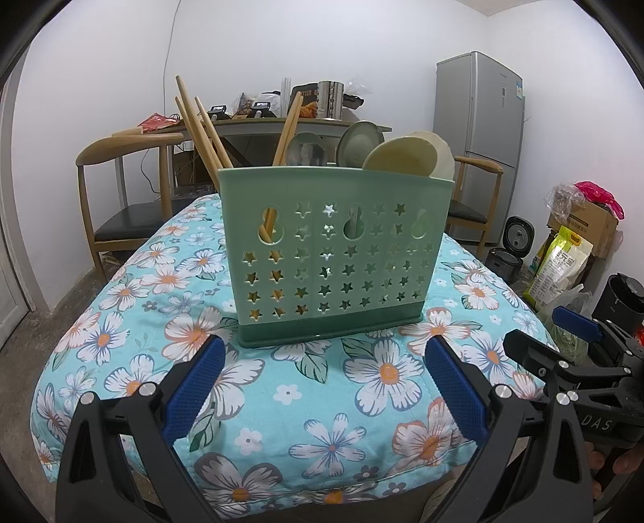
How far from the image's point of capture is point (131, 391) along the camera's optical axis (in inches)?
5.11

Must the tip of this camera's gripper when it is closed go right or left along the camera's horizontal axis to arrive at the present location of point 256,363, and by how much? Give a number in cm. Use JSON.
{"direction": "left", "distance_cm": 4.9}

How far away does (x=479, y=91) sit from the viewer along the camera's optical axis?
117.1cm

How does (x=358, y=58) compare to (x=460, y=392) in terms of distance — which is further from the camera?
(x=358, y=58)

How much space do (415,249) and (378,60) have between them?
2.263 m

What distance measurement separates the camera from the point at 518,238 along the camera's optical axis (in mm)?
1276

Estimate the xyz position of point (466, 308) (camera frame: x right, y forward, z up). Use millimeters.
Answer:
(164, 246, -43)

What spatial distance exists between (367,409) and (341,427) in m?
0.022

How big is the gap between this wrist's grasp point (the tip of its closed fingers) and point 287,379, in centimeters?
6.0

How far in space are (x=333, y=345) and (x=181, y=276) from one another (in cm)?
20.1

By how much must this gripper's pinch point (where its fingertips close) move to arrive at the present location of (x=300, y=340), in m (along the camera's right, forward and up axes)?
(-0.018, 0.069, -0.023)

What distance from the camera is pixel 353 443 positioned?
0.128 meters

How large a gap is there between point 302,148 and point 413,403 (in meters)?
0.211

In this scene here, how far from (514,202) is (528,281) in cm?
80.7

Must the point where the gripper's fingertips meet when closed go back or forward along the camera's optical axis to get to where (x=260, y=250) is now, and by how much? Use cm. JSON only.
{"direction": "forward", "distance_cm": 3.2}

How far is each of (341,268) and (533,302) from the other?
58.93 inches

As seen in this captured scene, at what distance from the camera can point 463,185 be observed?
61.86 inches

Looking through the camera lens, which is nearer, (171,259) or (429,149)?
(429,149)

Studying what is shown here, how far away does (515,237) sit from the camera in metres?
1.295

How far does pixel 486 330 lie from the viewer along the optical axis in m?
0.213

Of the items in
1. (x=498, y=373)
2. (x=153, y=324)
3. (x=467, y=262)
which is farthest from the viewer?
(x=467, y=262)

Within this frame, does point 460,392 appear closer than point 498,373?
Yes

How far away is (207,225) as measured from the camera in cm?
41.5

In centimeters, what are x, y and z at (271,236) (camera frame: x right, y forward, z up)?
(-3.4, 16.3, 2.3)

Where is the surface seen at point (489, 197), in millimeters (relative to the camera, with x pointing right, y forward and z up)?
(1370, 1630, 601)

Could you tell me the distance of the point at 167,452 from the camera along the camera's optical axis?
40mm

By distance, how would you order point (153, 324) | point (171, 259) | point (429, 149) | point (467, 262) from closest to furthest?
1. point (429, 149)
2. point (153, 324)
3. point (171, 259)
4. point (467, 262)
